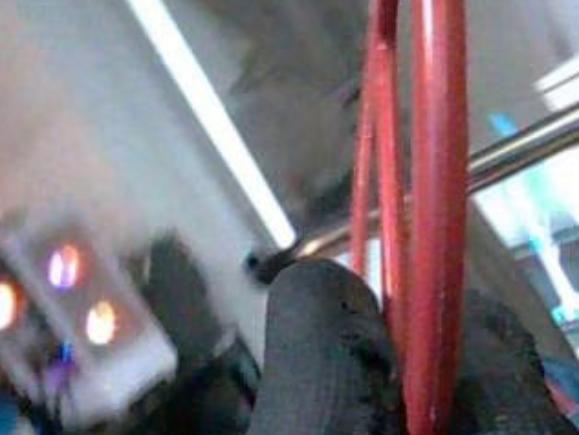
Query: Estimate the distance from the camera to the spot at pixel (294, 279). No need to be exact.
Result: About 3 in
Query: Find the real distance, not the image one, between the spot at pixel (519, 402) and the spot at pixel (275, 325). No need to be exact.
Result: About 1 in
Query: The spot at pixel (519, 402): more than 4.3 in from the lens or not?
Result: No
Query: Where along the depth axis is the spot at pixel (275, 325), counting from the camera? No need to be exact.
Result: About 3 in
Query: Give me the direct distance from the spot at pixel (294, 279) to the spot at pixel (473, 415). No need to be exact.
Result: About 1 in
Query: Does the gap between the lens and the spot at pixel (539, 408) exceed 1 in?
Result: Yes
